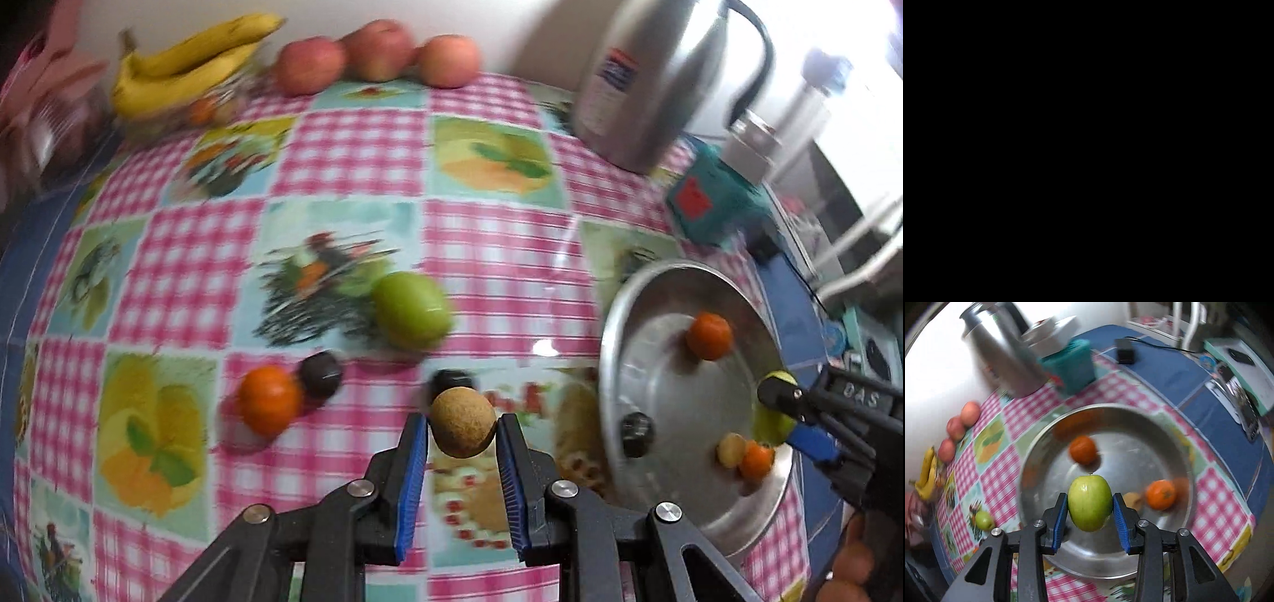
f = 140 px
Estimate the distance that separates the worktop located at <997, 463> and the spot at pixel <1104, 576>.
Approx. 27.0 cm

From the camera, how far is the spot at pixel <1104, 576>?
Approx. 12.9 cm

Work out how far the metal pan located at <1112, 562> is from the camera's viewpoint.
Approx. 14.9 cm

Estimate the distance from the camera to the large green apple located at <1090, 502>.
Approx. 9.7 cm

If I'm looking through this camera, how far away is the worktop located at <997, 463>?
Approx. 24.5 cm

Find the depth of the spot at pixel <1044, 355>.
Approx. 16.5 cm

Of the two, the spot at pixel <1198, 533> and the spot at pixel <1173, 413>, which is closest to the camera?
The spot at pixel <1198, 533>

